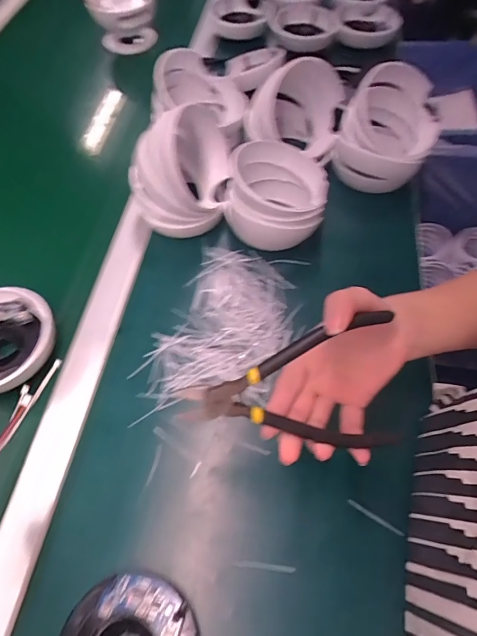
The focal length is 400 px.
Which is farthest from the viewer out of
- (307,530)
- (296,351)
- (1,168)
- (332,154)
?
(1,168)

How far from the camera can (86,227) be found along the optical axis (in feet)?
2.630

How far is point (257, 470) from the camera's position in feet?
1.217

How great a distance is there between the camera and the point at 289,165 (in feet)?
1.667

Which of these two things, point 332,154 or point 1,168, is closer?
point 332,154

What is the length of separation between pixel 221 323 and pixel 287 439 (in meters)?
0.202

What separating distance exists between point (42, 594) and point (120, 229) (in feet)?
1.297

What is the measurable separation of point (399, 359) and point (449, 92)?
135.4cm

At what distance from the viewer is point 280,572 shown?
12.91 inches

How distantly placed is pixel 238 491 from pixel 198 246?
11.51 inches

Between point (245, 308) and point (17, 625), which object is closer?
point (17, 625)

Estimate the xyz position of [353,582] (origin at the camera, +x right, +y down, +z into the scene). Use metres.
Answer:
(0.093, 0.214, 0.320)

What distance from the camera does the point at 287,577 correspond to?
325 mm

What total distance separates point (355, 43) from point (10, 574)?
969 mm

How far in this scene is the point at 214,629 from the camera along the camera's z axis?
1.025 feet

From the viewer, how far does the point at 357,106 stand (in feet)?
1.850

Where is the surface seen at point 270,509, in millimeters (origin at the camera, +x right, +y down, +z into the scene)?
(28, 172, 355)

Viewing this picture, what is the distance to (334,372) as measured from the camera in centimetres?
29.5

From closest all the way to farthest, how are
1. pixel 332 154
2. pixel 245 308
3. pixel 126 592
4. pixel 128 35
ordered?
pixel 126 592
pixel 245 308
pixel 332 154
pixel 128 35

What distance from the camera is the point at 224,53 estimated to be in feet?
2.592

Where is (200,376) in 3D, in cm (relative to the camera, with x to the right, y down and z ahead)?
(-3.9, 6.0, 41.0)

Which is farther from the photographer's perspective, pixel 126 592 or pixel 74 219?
pixel 74 219

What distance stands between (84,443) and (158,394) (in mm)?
89
